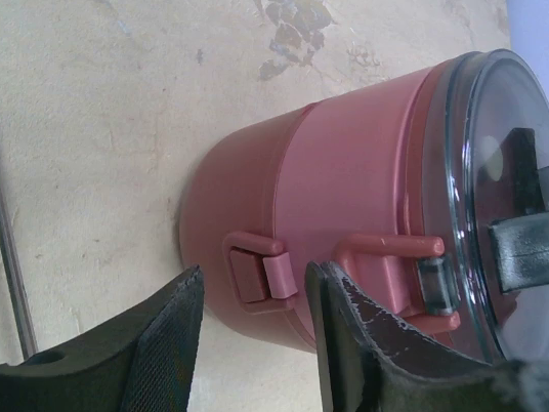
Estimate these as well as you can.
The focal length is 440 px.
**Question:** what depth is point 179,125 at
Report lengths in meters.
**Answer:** 0.283 m.

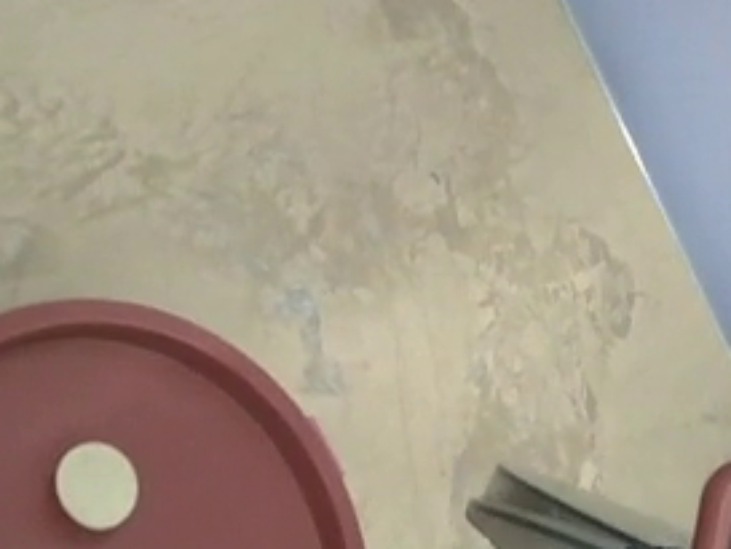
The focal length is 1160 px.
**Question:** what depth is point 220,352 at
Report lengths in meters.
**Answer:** 0.311 m.

